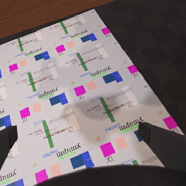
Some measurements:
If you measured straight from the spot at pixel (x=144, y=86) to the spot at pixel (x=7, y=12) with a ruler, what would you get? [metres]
1.399
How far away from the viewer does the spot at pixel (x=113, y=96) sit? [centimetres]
18.5
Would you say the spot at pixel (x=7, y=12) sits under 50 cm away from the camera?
Nope.
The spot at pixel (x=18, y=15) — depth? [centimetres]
110.4
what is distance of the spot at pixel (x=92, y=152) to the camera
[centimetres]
15.8
